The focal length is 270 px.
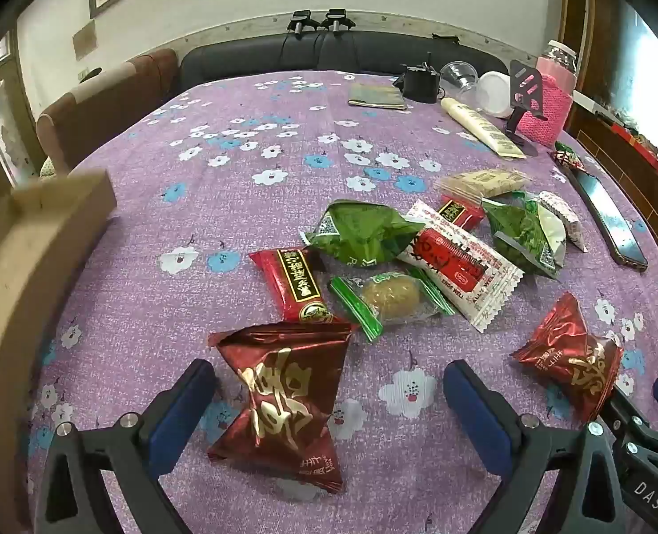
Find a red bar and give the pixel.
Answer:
[292,283]

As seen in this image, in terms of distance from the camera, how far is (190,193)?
192 millimetres

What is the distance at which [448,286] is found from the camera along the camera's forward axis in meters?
0.126

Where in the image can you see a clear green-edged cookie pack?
(392, 296)

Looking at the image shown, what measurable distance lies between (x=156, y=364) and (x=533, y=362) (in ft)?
0.591

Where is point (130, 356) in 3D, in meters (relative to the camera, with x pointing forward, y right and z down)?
(0.108, -0.103, 0.044)

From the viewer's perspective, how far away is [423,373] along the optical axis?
10.7cm

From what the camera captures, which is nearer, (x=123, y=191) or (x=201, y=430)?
(x=201, y=430)

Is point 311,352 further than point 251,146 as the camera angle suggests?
No

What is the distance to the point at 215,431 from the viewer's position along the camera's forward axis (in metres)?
0.090

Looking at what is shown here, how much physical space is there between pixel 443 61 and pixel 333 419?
1.464 meters

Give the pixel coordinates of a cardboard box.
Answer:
(32, 252)

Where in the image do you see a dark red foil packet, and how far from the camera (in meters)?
(285, 399), 0.078 meters

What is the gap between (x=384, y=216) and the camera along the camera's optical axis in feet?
0.417

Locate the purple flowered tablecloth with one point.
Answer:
[245,190]

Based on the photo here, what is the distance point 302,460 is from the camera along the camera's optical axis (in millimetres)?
72

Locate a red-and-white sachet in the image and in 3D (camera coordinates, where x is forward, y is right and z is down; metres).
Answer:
(459, 265), at (0.124, 0.064, -0.001)

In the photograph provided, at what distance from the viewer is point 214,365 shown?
109 mm

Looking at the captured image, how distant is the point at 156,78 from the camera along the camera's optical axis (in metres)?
1.036

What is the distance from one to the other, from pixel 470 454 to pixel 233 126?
356 millimetres

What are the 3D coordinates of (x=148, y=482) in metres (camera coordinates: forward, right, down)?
(0.037, -0.042, 0.049)

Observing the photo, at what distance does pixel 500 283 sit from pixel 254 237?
0.138 meters

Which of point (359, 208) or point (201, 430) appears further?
point (359, 208)
